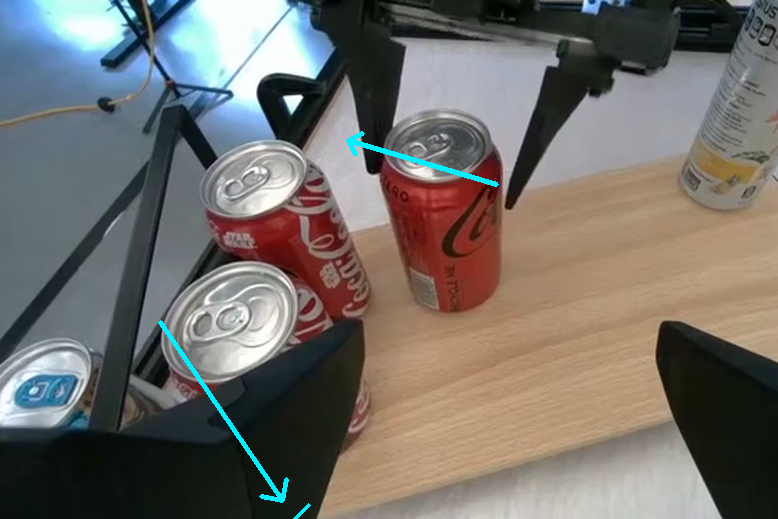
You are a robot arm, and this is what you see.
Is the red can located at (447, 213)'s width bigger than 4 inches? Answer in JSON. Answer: {"result": false}
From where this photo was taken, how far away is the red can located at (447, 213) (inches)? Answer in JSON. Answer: {"result_in": 9.1}
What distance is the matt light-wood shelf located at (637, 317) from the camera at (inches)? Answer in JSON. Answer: {"result_in": 11.9}
